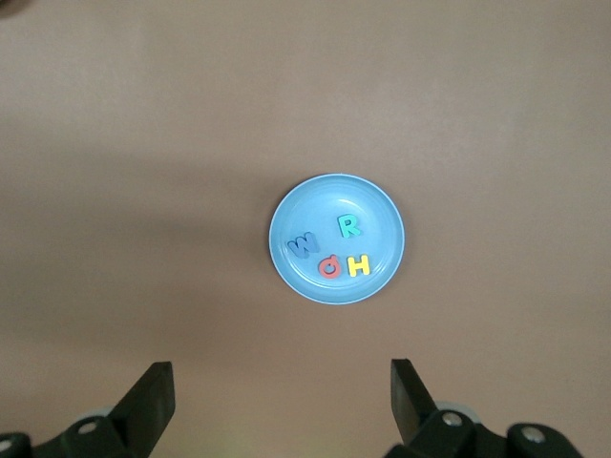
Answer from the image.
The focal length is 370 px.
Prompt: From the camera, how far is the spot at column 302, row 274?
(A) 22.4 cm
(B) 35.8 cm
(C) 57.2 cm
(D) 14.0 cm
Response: C

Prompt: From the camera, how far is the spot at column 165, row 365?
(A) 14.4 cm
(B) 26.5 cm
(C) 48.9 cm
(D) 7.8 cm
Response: A

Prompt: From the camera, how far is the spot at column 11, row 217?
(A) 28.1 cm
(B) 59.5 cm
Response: B

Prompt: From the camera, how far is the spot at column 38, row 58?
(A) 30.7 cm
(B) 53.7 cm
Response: B

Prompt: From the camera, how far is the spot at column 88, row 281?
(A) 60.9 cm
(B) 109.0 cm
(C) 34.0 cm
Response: A

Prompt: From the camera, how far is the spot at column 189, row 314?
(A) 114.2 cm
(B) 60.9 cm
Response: B

